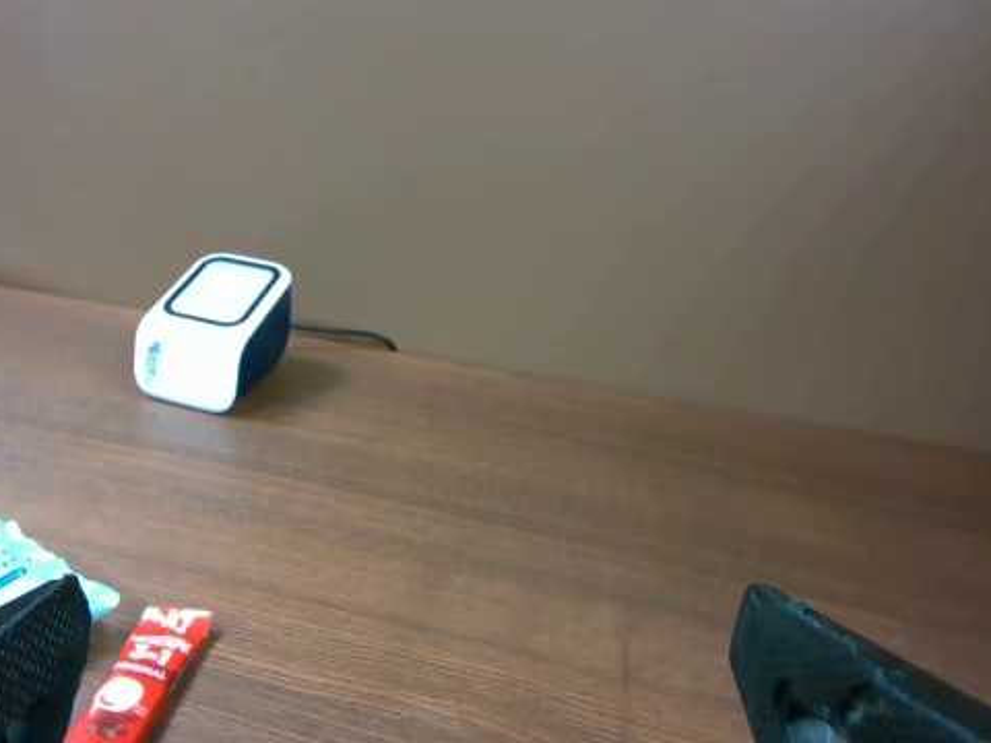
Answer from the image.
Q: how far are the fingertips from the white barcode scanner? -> 16.9 inches.
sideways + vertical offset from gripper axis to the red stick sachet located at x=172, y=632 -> 4.3 inches to the left and 6.5 inches down.
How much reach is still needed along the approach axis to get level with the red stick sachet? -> 6.1 inches.
